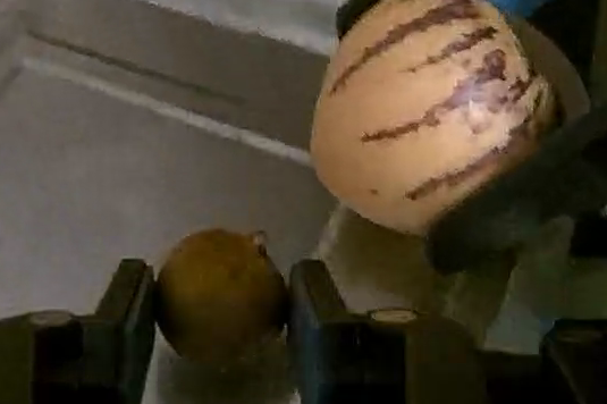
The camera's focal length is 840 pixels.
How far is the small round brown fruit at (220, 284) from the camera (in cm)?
16.3
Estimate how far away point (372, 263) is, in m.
0.193
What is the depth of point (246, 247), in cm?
15.8
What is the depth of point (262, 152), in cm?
21.5
